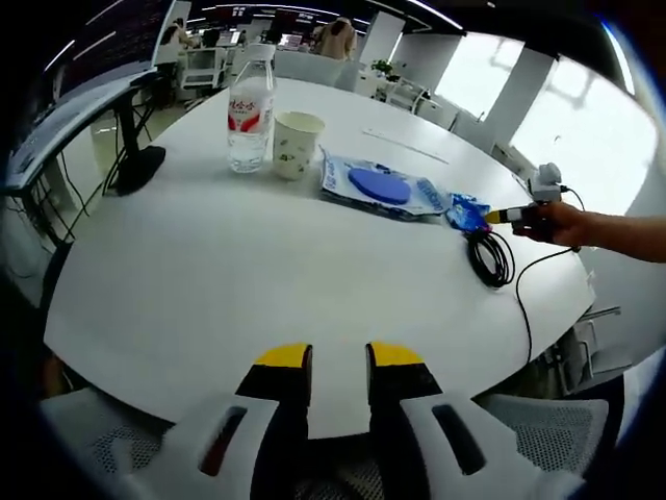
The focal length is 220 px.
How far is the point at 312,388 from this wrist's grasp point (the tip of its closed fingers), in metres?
0.06

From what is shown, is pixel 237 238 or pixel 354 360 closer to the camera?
pixel 354 360

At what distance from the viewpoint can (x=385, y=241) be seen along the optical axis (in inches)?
10.41

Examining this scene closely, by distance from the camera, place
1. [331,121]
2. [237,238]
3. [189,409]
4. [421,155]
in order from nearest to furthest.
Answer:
[189,409] → [237,238] → [331,121] → [421,155]

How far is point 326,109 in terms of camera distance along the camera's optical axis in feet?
1.81

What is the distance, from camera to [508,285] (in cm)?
29.7

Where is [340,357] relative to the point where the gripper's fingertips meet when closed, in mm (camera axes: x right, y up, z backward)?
(4, -38, -39)

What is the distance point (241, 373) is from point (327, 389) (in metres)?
0.07

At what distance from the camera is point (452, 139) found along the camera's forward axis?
2.952 ft

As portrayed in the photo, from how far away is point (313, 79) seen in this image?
0.86 m

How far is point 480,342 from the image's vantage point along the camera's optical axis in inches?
8.26

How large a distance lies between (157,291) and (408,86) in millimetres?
3646

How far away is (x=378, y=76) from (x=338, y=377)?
12.501ft

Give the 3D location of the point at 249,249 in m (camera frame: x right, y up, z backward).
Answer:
(-0.087, -0.001, -0.201)

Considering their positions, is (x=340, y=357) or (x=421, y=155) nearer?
(x=340, y=357)

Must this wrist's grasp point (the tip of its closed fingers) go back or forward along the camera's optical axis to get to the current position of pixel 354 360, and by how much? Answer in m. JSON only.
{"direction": "forward", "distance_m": 0.040}

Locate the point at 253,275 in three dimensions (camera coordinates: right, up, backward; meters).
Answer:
(-0.077, -0.024, -0.186)

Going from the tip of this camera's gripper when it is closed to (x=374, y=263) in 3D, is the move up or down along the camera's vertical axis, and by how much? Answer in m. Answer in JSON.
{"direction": "up", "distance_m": 0.035}

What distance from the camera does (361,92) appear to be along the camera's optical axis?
2622 mm

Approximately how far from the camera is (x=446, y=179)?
47.7 centimetres

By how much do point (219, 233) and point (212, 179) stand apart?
0.10m

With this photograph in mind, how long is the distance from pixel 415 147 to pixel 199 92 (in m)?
3.01

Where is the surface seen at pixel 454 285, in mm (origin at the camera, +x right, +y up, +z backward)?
(148, -48, -254)

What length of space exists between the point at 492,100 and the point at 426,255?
3680mm

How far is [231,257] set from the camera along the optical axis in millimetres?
190

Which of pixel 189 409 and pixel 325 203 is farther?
pixel 325 203

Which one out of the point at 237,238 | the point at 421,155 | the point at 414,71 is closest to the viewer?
the point at 237,238
